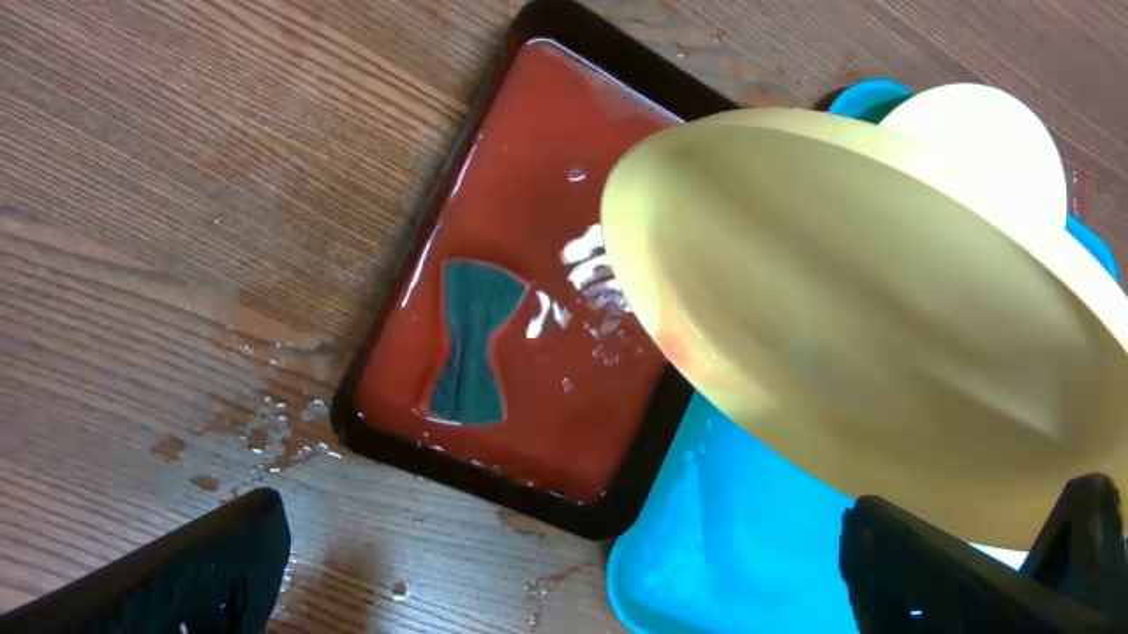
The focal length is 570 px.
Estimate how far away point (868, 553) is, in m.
0.09
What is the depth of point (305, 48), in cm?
31.6
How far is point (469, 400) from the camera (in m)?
0.35
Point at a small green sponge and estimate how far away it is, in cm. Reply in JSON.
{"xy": [483, 289], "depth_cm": 34.5}
